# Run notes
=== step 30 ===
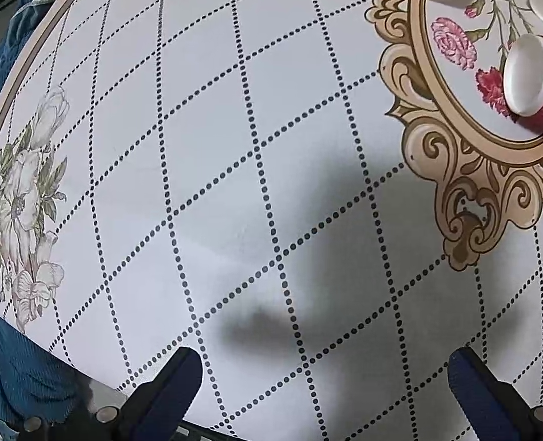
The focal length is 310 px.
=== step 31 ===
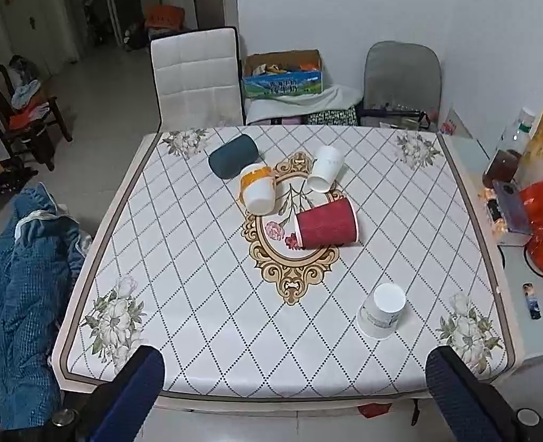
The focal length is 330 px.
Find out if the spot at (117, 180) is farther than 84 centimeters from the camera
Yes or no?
Yes
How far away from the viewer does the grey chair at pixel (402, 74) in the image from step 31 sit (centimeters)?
The depth is 138.3 centimeters.
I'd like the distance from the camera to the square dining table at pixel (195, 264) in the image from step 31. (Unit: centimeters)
Depth: 62.1 centimeters.
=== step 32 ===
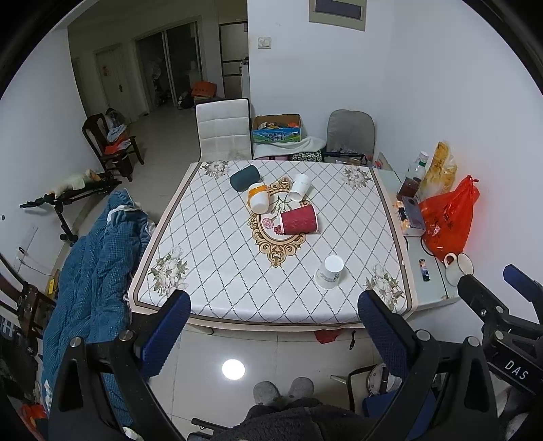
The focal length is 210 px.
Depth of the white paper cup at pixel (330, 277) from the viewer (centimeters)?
Its depth is about 51.2 centimeters.
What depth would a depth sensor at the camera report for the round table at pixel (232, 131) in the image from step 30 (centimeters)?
17.8 centimeters or so.
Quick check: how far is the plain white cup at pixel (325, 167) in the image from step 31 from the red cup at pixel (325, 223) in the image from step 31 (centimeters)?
Roughly 16.9 centimeters in a straight line.
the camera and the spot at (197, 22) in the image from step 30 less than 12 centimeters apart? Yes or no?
No
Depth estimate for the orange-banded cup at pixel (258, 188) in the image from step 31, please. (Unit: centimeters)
Roughly 65.6 centimeters.
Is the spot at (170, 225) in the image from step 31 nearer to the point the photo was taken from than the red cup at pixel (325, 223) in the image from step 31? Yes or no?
No
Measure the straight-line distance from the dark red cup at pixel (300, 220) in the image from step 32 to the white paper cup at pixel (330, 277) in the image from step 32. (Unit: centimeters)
Estimated: 20.3 centimeters.
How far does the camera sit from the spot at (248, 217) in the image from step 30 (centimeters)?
The camera is 17.2 centimeters from the spot at (248, 217) in the image from step 30.
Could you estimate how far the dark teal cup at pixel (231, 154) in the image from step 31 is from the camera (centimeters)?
It's roughly 74.6 centimeters from the lens.
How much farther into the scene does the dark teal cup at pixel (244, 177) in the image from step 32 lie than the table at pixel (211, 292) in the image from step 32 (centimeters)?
Approximately 22.8 centimeters.
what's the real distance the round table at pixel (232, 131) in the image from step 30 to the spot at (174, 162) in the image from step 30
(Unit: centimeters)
Approximately 4.0 centimeters.
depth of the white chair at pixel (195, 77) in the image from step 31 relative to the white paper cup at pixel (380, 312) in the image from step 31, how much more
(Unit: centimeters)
95.0 centimeters farther.
